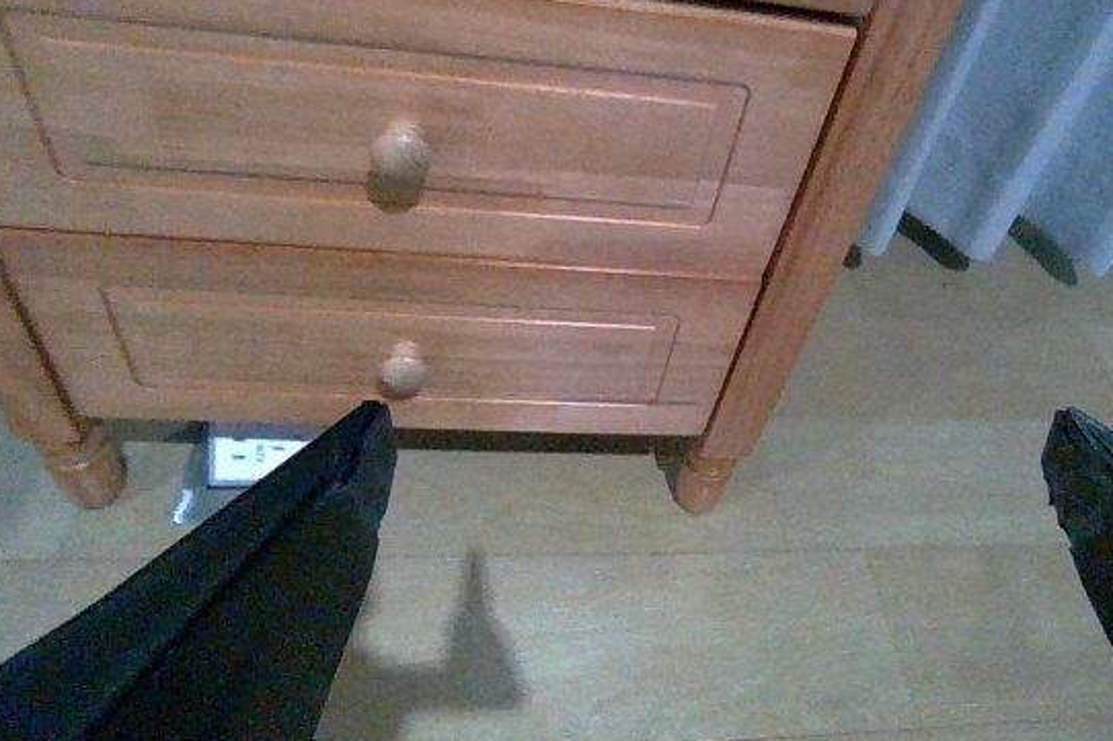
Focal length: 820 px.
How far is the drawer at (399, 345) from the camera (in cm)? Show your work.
True size: about 37.3 cm
Endpoints: (34, 322), (727, 367)
Size in the image = sqrt((727 - 34)^2 + (367 - 322)^2) = 694 px
Distance = focal length * true size / size in the image = 820 * 37.3 / 694 = 44.1 cm
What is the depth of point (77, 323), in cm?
41.7
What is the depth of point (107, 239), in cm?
37.9
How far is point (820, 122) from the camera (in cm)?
37.2
